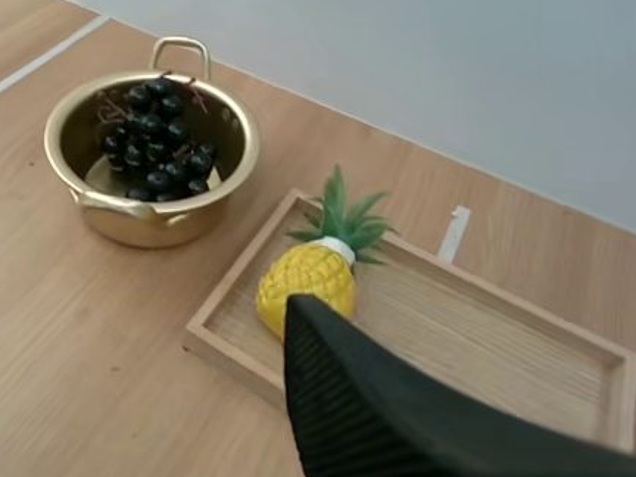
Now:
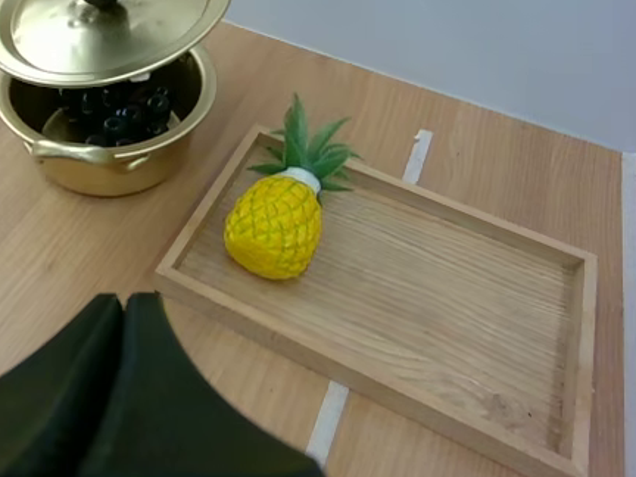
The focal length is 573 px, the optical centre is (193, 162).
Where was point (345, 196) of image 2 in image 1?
[379, 269]
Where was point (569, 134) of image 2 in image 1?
[612, 224]
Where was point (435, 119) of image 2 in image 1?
[474, 197]
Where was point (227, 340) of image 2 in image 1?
[251, 406]
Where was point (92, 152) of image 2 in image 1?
[135, 207]
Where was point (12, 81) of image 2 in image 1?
[63, 128]
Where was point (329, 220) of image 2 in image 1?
[361, 292]
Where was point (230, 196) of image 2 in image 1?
[264, 258]
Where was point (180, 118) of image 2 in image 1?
[221, 178]
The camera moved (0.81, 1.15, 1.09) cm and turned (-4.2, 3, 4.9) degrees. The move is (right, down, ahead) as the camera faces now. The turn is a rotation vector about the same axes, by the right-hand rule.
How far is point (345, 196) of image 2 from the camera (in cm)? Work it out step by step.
Match in image 1: (379, 269)
Lens distortion: small
With the camera's turn undone = (379, 269) rotated by (4.2, -3, -4.9) degrees = (351, 210)
Parallax in y = 210 − 196 = 14 px
Pixels from centre = 210 − 162 = 48 px
Depth = (focal length × move down − pixels from centre × move ahead) ÷ parallax = (573 × 1.15 − 48 × 1.09) ÷ 14 = (658.95 − 52.32) ÷ 14 = 606.63 ÷ 14 = 43.3 cm
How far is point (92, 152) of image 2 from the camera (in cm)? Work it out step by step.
Match in image 1: (135, 207)
Lens distortion: small
With the camera's turn undone = (135, 207) rotated by (4.2, -3, -4.9) degrees = (107, 171)
Parallax in y = 171 − 152 = 19 px
Pixels from centre = 171 − 162 = 9 px
Depth = (focal length × move down − pixels from centre × move ahead) ÷ parallax = (573 × 1.15 − 9 × 1.09) ÷ 19 = (658.95 − 9.81) ÷ 19 = 649.14 ÷ 19 = 34.2 cm
